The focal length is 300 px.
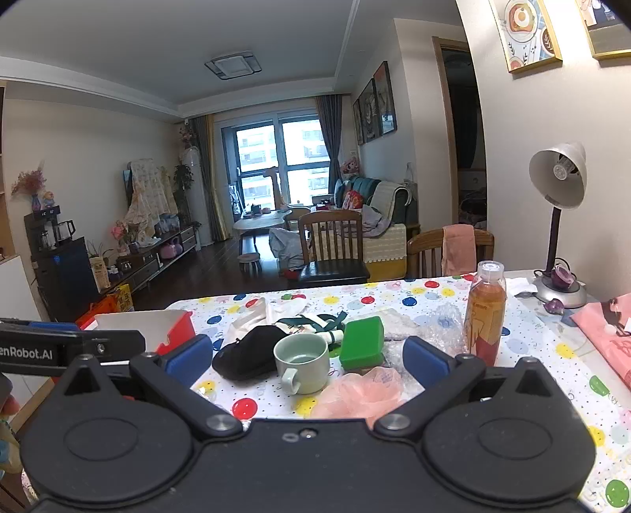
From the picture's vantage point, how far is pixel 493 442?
4.6cm

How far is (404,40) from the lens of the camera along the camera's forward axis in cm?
169.4

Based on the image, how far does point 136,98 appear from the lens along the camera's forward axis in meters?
2.78

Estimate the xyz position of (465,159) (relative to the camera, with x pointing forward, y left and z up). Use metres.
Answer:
(4.296, -2.679, 1.897)

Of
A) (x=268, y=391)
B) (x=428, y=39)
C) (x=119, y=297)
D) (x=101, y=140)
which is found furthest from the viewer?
(x=101, y=140)

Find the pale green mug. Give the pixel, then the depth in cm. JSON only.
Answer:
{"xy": [301, 364], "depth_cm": 41.2}

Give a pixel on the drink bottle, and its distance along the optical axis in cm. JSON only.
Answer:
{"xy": [485, 316], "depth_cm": 38.4}

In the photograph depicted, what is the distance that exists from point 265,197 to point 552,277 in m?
5.01

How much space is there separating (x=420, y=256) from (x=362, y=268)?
0.64 meters

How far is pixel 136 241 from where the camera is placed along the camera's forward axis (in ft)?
10.23

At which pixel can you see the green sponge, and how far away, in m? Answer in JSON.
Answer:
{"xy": [360, 341], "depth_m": 0.486}

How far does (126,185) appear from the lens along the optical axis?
3.07 metres

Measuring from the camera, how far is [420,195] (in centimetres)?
212.0

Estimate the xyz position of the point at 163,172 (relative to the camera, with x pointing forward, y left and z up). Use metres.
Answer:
(3.858, 2.186, 1.454)

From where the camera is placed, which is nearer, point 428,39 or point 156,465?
point 156,465

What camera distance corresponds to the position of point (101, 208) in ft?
8.55

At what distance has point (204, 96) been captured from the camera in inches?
155.33

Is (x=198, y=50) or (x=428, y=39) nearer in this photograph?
(x=428, y=39)

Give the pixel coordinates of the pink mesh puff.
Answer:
[360, 394]

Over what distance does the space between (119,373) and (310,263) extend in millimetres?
1998

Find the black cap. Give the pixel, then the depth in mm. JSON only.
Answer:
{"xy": [248, 351], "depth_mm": 482}

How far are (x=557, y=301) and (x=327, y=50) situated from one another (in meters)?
3.55
